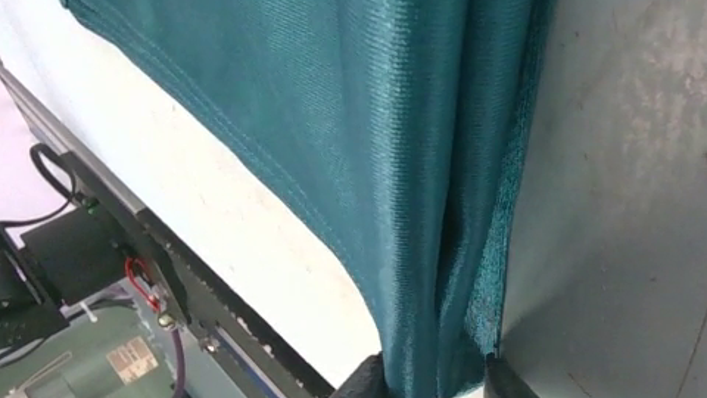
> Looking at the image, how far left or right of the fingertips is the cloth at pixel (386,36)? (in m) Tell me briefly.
Estimate: 0.006 m left.
